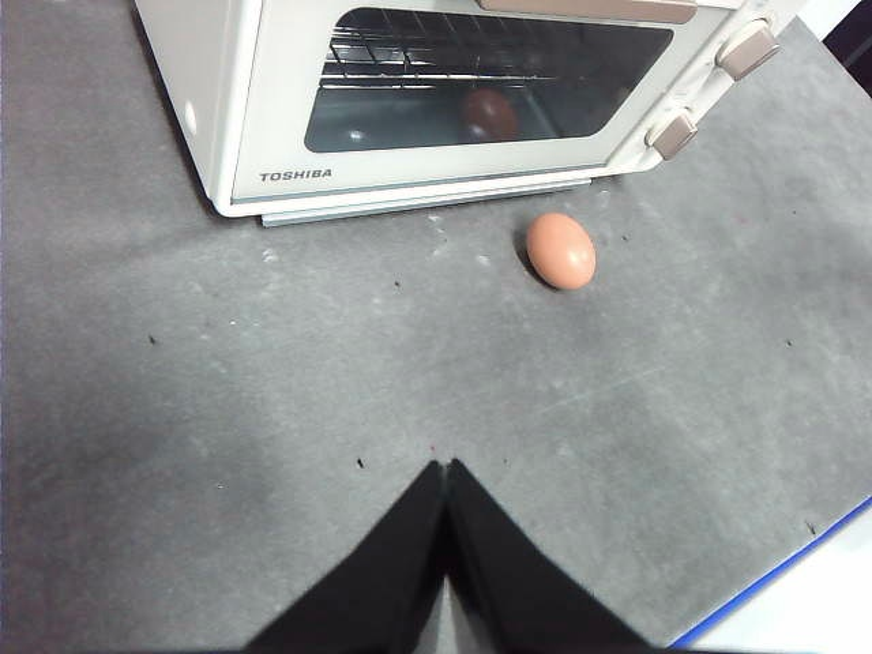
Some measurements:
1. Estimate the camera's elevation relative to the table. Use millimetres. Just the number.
311
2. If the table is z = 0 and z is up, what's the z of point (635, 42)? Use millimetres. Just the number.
144
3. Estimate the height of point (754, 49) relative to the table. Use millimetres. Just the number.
159
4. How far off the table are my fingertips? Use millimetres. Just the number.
200
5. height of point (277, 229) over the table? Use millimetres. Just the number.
0
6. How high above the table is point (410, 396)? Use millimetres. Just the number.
0
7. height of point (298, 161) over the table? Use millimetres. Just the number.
66
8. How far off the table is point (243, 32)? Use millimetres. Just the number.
144
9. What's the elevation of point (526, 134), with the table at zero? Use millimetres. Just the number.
68
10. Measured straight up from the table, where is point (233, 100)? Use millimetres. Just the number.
108
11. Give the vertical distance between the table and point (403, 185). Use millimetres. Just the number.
36
